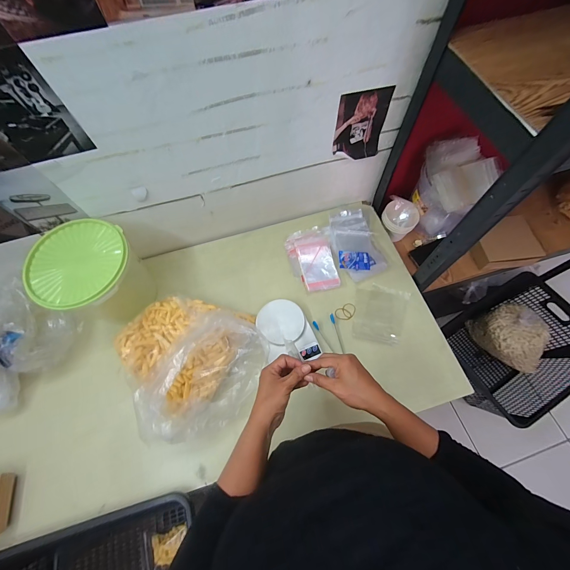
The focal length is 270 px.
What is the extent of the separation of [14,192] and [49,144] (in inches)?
6.12

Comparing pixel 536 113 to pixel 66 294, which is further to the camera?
pixel 66 294

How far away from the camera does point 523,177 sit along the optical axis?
1.323ft

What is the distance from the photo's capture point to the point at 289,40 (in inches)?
17.06

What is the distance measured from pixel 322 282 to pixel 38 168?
646 millimetres

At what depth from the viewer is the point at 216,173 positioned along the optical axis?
63.3 centimetres

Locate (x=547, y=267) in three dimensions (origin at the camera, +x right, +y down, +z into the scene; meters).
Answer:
(1.207, -0.079, 1.249)

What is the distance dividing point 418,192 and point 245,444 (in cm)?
81.0

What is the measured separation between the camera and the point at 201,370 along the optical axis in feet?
2.017

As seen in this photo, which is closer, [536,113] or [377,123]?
[536,113]

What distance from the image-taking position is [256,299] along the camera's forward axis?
75.7cm

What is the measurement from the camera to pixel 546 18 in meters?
0.454

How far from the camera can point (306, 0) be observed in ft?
1.294

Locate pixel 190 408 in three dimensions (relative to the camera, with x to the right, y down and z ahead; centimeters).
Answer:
(-20.5, 26.8, 58.8)

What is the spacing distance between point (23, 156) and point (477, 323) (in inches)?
66.50

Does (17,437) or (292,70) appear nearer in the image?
(292,70)

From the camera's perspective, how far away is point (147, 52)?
0.400 m

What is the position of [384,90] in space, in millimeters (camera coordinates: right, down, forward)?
(201, -394, 549)

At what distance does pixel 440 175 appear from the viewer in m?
0.708

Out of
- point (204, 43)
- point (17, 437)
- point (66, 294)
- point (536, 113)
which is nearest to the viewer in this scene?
point (536, 113)

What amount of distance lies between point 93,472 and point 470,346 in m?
1.588

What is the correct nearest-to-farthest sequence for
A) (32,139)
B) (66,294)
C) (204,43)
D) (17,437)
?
(204,43), (32,139), (66,294), (17,437)

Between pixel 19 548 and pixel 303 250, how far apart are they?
914 mm
